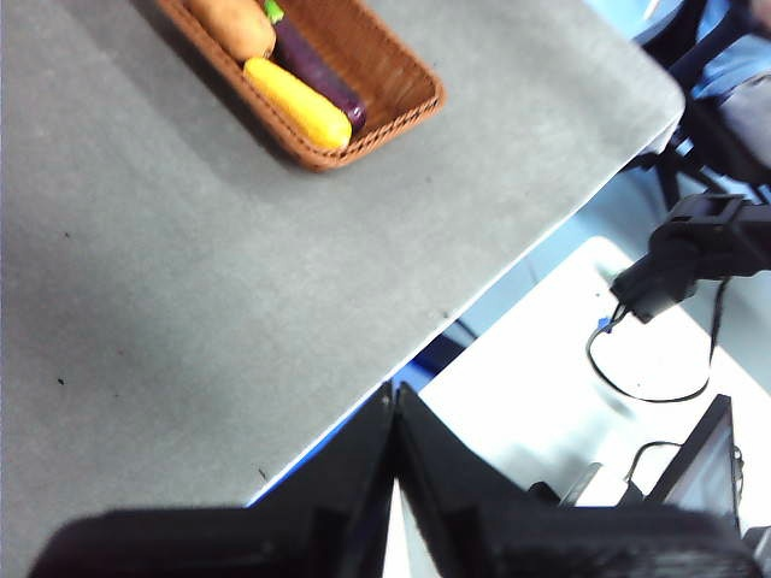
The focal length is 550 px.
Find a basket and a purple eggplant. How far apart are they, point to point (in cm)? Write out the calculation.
Basket: pixel (398, 87), depth ≈ 58.1 cm
Purple eggplant: pixel (295, 54), depth ≈ 55.9 cm
Difference in the image plane ≈ 10.7 cm
Depth difference = 58.1 - 55.9 = 2.2 cm
Straight-line distance = √(difference in the image plane² + depth difference²) = √(10.7² + 2.2²) = 10.9 cm
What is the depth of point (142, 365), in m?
0.412
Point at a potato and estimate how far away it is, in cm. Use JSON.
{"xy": [236, 23], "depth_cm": 53.0}
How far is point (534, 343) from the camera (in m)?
0.544
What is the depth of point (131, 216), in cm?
45.9
